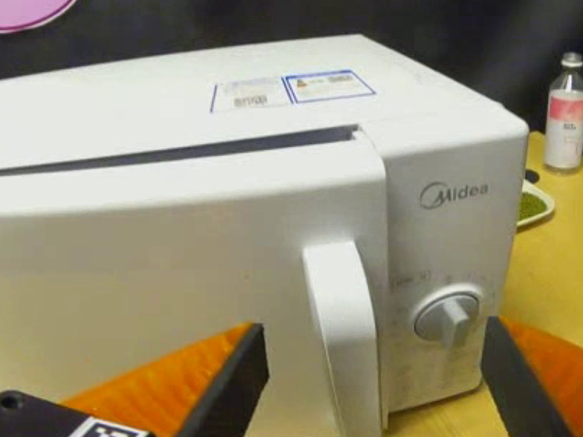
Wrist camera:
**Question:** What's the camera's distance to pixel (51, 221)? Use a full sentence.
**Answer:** Pixel (51, 221) sits 168 mm from the camera.

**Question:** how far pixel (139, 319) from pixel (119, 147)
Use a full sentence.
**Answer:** Going straight from pixel (139, 319) to pixel (119, 147) covers 87 mm.

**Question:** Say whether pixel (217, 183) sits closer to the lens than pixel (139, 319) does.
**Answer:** Yep.

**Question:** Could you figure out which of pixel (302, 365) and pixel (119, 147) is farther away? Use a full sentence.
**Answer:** Between pixel (302, 365) and pixel (119, 147), the one lying at greater depth is pixel (302, 365).

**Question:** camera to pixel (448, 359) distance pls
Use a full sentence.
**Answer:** The depth of pixel (448, 359) is 258 mm.

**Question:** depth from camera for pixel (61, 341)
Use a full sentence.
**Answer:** The depth of pixel (61, 341) is 210 mm.

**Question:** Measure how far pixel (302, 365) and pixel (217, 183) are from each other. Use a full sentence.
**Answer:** The straight-line distance between pixel (302, 365) and pixel (217, 183) is 121 mm.

